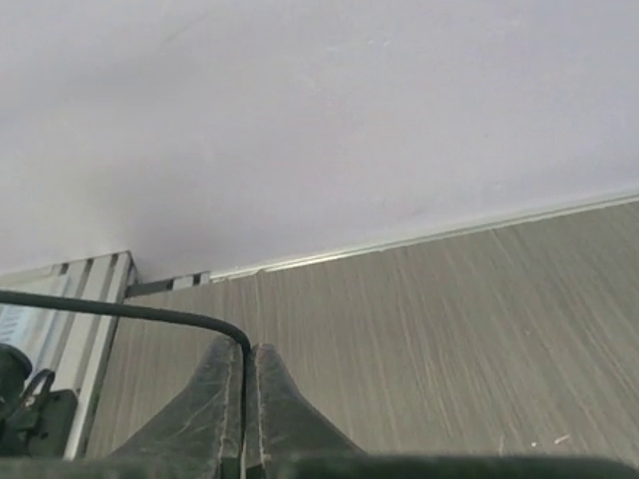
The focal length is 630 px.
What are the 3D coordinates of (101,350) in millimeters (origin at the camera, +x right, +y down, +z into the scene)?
(-200, 101, 555)

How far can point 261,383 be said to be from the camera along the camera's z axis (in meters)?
0.111

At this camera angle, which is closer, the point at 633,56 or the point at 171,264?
the point at 633,56

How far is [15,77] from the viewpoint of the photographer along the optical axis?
0.574 metres

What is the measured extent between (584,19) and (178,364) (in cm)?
47.5

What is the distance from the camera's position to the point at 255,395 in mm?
104

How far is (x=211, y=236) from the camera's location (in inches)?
27.13

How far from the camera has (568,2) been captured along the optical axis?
23.32 inches

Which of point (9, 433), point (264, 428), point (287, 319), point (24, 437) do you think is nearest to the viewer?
point (264, 428)

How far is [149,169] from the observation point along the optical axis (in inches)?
25.18

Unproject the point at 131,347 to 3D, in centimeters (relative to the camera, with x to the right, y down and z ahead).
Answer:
(-17.2, 9.8, 55.5)

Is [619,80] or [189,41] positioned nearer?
[189,41]

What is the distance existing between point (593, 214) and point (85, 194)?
1.636 ft

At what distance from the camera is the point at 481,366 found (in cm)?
47.2

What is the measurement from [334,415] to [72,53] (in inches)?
15.69

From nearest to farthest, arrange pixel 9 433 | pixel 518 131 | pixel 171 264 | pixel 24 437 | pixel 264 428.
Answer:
1. pixel 264 428
2. pixel 9 433
3. pixel 24 437
4. pixel 518 131
5. pixel 171 264

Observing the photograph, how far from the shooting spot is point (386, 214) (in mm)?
696

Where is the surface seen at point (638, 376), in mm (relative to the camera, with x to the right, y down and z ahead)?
(214, 94, 442)

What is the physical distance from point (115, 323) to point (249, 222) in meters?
0.180

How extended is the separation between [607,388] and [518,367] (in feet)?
0.189

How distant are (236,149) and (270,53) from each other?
101 millimetres

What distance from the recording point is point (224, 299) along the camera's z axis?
0.592 m

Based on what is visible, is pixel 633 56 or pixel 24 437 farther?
pixel 633 56
